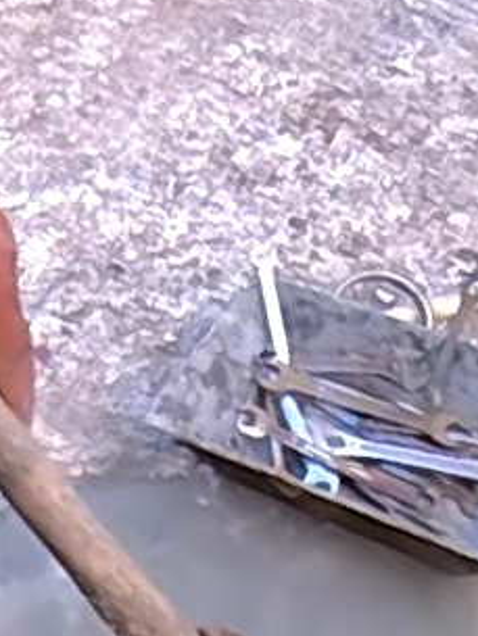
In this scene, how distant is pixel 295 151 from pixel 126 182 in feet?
0.925

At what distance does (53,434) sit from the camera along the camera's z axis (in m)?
1.505

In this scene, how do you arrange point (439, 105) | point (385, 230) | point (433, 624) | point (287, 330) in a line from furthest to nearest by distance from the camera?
point (439, 105)
point (385, 230)
point (287, 330)
point (433, 624)

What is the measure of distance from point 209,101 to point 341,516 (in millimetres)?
907

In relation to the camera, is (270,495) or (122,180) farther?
(122,180)

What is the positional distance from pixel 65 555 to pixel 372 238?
1.396 meters

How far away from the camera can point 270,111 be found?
2.022 metres

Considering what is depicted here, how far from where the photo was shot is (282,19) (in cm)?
222.7

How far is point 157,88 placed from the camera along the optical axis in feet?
6.785

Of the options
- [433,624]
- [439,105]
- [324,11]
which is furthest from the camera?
[324,11]

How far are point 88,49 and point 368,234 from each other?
67.9 centimetres

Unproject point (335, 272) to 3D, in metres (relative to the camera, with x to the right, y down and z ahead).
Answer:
(0.138, -0.066, 1.734)

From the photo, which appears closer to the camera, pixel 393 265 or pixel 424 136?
pixel 393 265

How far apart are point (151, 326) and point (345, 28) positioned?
802 mm

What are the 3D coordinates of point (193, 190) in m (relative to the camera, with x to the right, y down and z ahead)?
(-0.072, -0.198, 1.871)

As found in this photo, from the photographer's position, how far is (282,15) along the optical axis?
224.0 centimetres

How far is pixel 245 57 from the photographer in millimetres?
2139

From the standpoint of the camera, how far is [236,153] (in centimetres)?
193.4

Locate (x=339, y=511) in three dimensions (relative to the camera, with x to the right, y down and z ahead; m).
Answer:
(0.114, 0.221, 1.355)

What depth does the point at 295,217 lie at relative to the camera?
1837mm

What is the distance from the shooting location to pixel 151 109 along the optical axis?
2023mm

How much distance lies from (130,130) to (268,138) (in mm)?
231

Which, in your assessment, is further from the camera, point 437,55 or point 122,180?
point 437,55
